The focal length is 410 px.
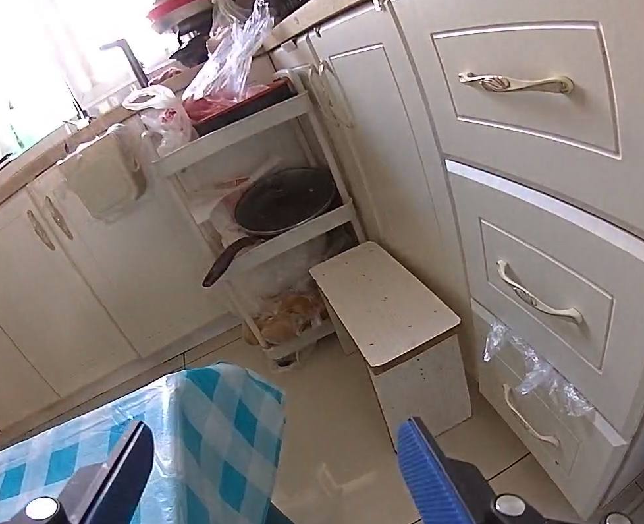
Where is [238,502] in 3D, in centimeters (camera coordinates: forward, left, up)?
(46.5, 10.8, -31.9)

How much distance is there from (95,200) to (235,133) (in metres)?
0.386

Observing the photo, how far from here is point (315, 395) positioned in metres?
0.936

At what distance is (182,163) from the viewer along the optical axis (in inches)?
31.26

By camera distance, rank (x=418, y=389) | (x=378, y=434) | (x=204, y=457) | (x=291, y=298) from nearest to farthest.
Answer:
(x=204, y=457) < (x=418, y=389) < (x=378, y=434) < (x=291, y=298)

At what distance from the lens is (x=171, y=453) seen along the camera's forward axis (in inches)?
13.88

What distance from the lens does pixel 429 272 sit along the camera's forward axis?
2.393 feet

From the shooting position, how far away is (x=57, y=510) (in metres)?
0.057

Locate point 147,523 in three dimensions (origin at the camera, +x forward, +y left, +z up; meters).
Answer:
(0.282, 0.154, -0.231)

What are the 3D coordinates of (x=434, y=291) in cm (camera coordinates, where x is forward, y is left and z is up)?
(74.0, -21.1, -5.1)

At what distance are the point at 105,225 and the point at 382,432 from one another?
2.903 feet

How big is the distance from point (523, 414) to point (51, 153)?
47.09 inches

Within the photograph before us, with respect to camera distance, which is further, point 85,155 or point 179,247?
point 179,247

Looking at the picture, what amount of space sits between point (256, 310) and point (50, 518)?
3.168 ft

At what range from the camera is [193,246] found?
1.109 m

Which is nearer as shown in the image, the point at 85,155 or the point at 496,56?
the point at 496,56

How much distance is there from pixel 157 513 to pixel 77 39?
172.6 centimetres

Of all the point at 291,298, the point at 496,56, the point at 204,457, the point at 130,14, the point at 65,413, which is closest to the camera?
the point at 496,56

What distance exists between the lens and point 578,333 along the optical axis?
1.170 ft

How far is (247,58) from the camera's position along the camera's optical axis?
0.821m

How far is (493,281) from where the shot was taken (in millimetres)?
502

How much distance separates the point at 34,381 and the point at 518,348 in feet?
4.610

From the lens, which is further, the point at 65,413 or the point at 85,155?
the point at 65,413
